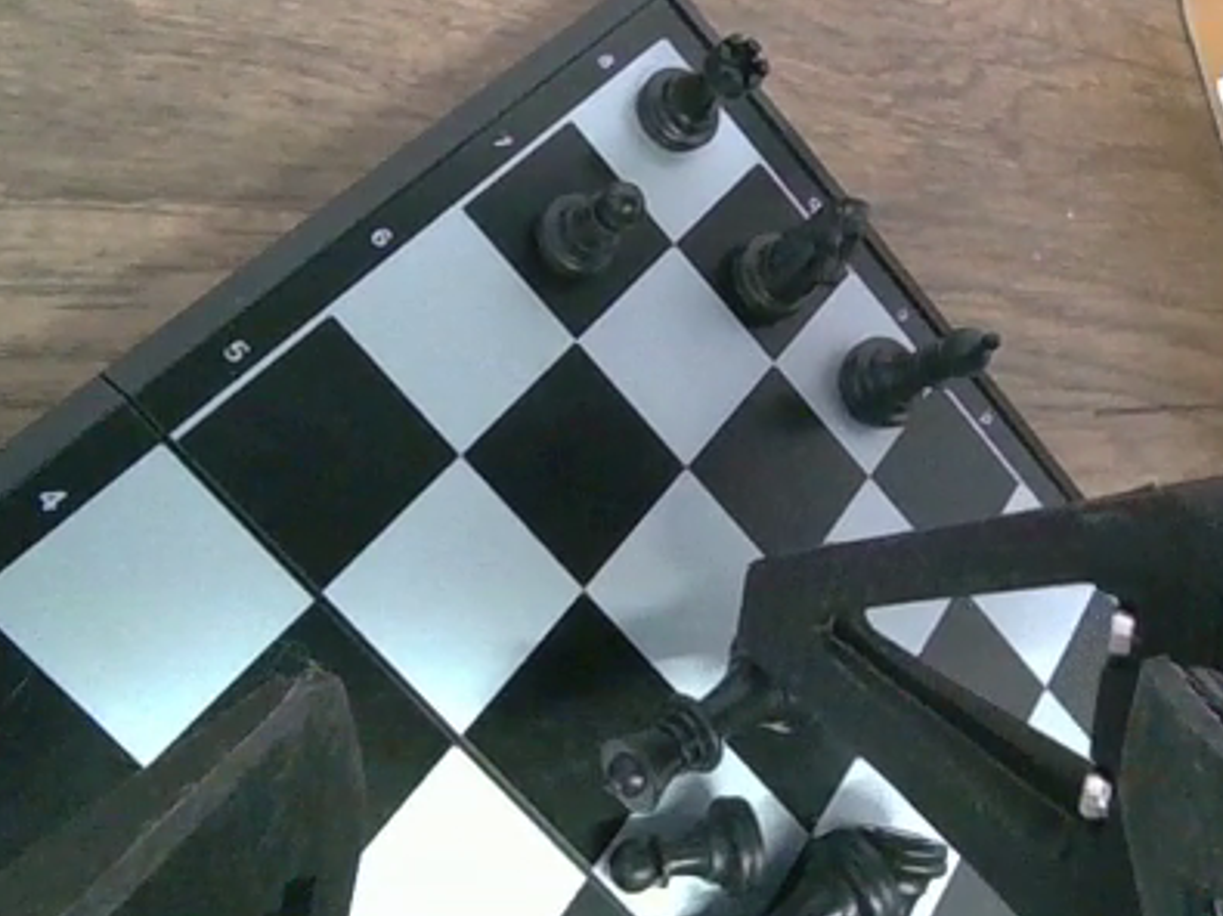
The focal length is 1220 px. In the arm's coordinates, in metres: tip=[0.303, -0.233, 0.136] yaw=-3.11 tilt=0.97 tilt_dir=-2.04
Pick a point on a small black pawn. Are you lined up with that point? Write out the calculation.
Small black pawn: pixel (679, 100)
Going straight down, the gripper lands at: (292, 761)
Offset right in the picture ≈ 0.053 m
Offset up in the picture ≈ 0.123 m
Picture right, in the arm's axes = (cos(yaw), sin(yaw)) = (cos(-3.11), sin(-3.11)) = (-1.000, -0.032)
Picture up, in the arm's axes = (-sin(yaw), cos(yaw)) = (0.032, -1.000)
Move = offset right × picture right + offset up × picture up = 0.053 × (-1.000, -0.032) + 0.123 × (0.032, -1.000) = (-0.049, -0.125) m
New position = tip + move = (0.303, -0.233) + (-0.049, -0.125) = (0.254, -0.358) m
Length of the move = √((-0.049)² + (-0.125)²) = 0.134 m
Lined up (within 0.02 m)? 0.134 ≥ 0.02, so no
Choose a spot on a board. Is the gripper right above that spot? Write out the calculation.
Board: pixel (438, 471)
Going straight down, the gripper lands at: (292, 761)
Offset right in the picture ≈ 0.013 m
Offset up in the picture ≈ 0.046 m
Picture right, in the arm's axes = (cos(yaw), sin(yaw)) = (cos(-3.11), sin(-3.11)) = (-1.000, -0.032)
Picture up, in the arm's axes = (-sin(yaw), cos(yaw)) = (0.032, -1.000)
Move = offset right × picture right + offset up × picture up = 0.013 × (-1.000, -0.032) + 0.046 × (0.032, -1.000) = (-0.012, -0.046) m
New position = tip + move = (0.303, -0.233) + (-0.012, -0.046) = (0.291, -0.279) m
Length of the move = √((-0.012)² + (-0.046)²) = 0.048 m
Lined up (within 0.02 m)? 0.048 ≥ 0.02, so no
